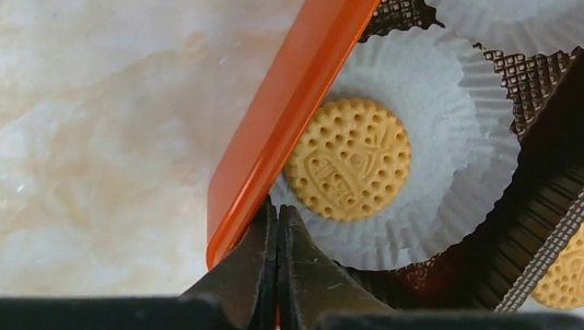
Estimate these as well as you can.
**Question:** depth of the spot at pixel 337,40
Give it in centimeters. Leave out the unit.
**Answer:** 12.4

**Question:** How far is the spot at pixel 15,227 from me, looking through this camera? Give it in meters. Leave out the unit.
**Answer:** 0.179

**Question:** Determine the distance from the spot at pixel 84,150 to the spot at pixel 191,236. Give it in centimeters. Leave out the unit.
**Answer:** 5.4

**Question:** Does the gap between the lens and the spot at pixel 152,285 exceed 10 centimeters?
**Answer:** Yes.

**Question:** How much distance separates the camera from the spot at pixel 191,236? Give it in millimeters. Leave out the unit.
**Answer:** 192

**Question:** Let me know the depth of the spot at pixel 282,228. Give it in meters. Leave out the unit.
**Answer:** 0.121

